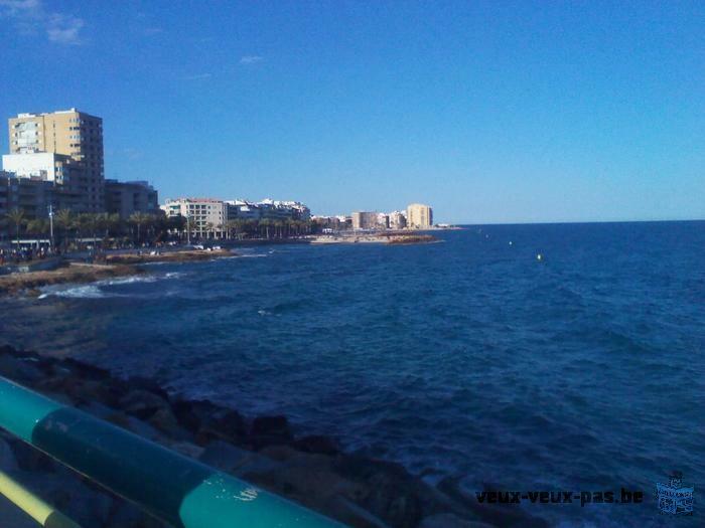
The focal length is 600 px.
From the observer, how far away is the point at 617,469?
9.66 m

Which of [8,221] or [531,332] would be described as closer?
[531,332]

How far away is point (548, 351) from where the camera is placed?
1948 cm

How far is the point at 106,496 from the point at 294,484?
9.90ft

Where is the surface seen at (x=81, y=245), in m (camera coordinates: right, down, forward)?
(-33.94, -2.27, 74.62)

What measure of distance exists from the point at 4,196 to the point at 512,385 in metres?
71.3

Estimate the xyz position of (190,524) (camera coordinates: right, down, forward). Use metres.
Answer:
(-0.31, 0.49, 1.13)

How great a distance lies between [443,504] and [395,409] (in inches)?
201

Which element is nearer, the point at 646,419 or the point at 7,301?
the point at 646,419

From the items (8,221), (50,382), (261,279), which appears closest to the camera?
(50,382)

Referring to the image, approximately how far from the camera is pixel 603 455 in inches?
403

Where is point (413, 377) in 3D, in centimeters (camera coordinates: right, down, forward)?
(158, 296, 1552)

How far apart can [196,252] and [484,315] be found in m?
58.1

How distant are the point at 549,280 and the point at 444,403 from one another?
3471 cm

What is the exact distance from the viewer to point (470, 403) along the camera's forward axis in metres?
13.2

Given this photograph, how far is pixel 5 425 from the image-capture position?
62.6 inches

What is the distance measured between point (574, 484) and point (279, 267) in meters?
56.7

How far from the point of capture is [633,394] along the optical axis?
46.7 ft

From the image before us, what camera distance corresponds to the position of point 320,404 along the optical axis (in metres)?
13.1

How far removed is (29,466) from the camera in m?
4.64

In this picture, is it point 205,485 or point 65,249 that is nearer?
point 205,485

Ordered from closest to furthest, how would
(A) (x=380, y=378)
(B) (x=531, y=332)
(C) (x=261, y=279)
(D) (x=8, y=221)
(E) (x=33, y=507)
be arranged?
(E) (x=33, y=507) < (A) (x=380, y=378) < (B) (x=531, y=332) < (C) (x=261, y=279) < (D) (x=8, y=221)

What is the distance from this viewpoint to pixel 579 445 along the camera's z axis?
35.2ft
